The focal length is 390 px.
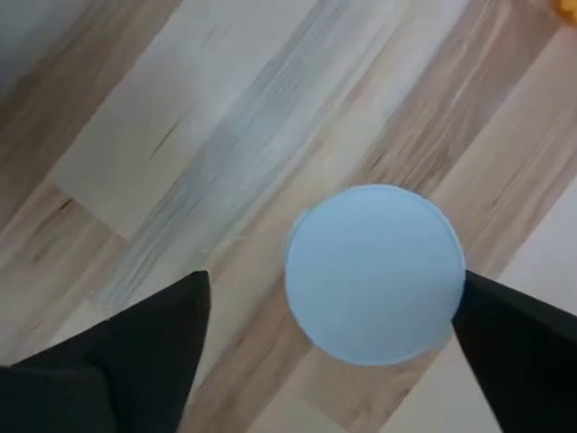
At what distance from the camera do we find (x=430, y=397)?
0.163 meters

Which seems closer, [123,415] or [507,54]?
[123,415]

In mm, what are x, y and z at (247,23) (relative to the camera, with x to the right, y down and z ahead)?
(-18, -82, 165)

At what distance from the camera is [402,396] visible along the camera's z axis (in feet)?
0.534

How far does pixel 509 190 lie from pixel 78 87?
0.616 ft

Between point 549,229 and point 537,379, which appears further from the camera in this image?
point 549,229

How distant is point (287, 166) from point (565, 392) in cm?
12.1

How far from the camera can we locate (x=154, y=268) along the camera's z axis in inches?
6.38

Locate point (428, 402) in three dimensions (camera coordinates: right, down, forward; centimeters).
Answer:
(5.9, 7.9, 16.3)

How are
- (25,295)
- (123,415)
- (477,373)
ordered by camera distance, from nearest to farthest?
(123,415) < (477,373) < (25,295)

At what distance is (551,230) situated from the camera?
165 mm

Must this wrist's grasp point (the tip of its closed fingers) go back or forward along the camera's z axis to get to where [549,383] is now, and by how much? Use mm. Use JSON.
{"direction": "back", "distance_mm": 41}

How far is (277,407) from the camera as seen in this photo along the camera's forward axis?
162 mm

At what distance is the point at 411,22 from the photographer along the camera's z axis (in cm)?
16.6

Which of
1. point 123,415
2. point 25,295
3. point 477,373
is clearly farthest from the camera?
point 25,295

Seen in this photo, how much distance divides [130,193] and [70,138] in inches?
1.33

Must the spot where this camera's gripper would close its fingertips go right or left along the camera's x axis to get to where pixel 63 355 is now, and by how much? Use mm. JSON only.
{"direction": "left", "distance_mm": 47}

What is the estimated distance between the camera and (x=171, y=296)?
3.44 inches

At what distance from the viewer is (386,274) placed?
92 millimetres

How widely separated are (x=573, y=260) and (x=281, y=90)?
14.5cm

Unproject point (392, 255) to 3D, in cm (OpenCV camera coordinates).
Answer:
(2.5, 0.9, 9.2)

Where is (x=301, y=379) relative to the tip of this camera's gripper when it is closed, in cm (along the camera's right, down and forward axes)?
(-0.6, 4.8, 5.3)

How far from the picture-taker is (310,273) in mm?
93

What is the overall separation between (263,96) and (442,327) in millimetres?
116

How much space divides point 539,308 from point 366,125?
10.6 centimetres

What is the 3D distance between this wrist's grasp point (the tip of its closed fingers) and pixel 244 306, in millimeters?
63

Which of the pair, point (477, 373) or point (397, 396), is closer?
point (477, 373)
